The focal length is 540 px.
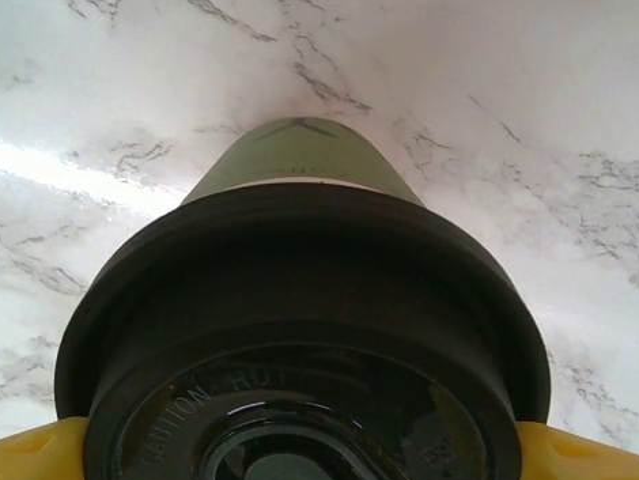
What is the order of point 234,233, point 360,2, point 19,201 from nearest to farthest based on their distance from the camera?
point 234,233
point 360,2
point 19,201

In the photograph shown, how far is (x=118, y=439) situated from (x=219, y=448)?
15 millimetres

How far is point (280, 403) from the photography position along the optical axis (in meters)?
0.08

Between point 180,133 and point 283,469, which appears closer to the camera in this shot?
point 283,469

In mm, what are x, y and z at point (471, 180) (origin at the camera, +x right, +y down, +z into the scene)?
(55, -22, 197)

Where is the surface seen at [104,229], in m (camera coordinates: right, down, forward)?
(-0.083, -0.004, 0.202)

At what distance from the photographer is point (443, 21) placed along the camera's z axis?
17.2cm

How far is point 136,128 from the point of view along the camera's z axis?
185 mm

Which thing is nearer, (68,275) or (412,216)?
(412,216)

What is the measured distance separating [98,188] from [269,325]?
150 mm

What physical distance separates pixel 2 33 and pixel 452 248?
0.17 m

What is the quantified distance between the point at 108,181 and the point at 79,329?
12.0 centimetres

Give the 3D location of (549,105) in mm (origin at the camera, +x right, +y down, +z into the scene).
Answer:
(79, -46, 185)

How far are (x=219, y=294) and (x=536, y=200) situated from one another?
160mm

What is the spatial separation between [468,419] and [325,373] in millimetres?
22

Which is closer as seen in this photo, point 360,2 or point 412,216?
point 412,216

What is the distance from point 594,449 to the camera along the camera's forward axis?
0.08 metres

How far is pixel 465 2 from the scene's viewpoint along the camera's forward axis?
0.17 metres

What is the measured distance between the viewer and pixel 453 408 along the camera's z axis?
7.8 centimetres

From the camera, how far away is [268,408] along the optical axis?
0.252ft

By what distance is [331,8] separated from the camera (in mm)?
169

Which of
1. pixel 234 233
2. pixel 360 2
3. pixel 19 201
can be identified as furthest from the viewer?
pixel 19 201

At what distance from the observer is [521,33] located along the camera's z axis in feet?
0.57
